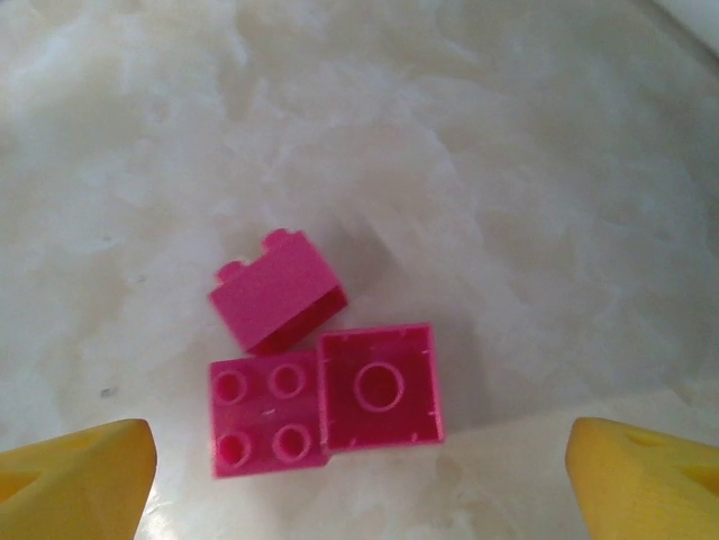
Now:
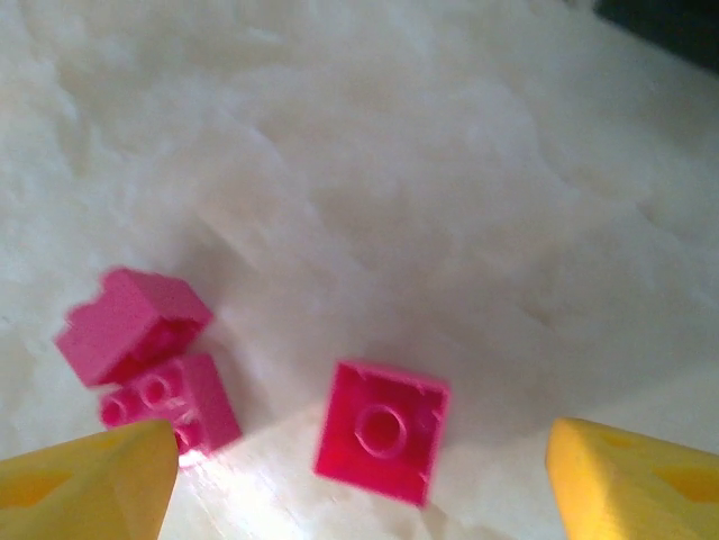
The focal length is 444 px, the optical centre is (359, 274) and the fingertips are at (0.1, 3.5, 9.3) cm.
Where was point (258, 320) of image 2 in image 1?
[400, 318]
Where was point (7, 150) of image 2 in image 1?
[160, 70]
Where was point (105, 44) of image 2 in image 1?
[296, 7]
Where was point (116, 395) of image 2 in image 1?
[238, 366]
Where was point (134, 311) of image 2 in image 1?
[310, 272]
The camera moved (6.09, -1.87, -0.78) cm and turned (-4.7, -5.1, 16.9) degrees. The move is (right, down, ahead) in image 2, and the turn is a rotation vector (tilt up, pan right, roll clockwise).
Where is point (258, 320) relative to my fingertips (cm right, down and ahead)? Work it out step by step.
In image 1: (400, 318)
Lens distortion: small
With the camera's turn undone = (400, 318) rotated by (4.7, 5.1, -16.9) degrees = (445, 263)
Parallax in x = 445 - 258 = 187 px
Pixels from centre = 445 - 359 = 86 px
Depth = (focal length × move right - pixels from centre × move ahead) / parallax = (444 × 6.09 - 86 × (-0.78)) / 187 = (2703.96 - (-67.08)) / 187 = 2771.04 / 187 = 14.8 cm
Right of the camera = (x - centre x) × depth / focal length = (258 - 359) × 14.8 / 444 = -3.4 cm
Down from the camera = (y - centre y) × depth / focal length = (320 - 274) × 14.8 / 444 = 1.5 cm
Offset = (right, down, depth) - fingertips = (-3.4, 1.5, 14.8) - (0.1, 3.5, 9.3) = (-3.5, -2.0, 5.5) cm
Between the fingers? no
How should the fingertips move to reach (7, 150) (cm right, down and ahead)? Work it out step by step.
In image 1: (160, 70)
Lens distortion: small
With the camera's turn undone = (160, 70) rotated by (4.7, 5.1, -16.9) degrees = (144, 96)
Parallax in x = 144 - 7 = 137 px
Pixels from centre = 144 - 359 = -215 px
Depth = (focal length × move right - pixels from centre × move ahead) / parallax = (444 × 6.09 - (-215) × (-0.78)) / 137 = (2703.96 - 167.7) / 137 = 2536.26 / 137 = 18.5 cm
Right of the camera ≈ -14.9 cm
Down from the camera ≈ -5.3 cm
Offset = (right, down, depth) - fingertips = (-14.9, -5.3, 18.5) - (0.1, 3.5, 9.3) = (-15.0, -8.8, 9.2) cm
Between the fingers? no
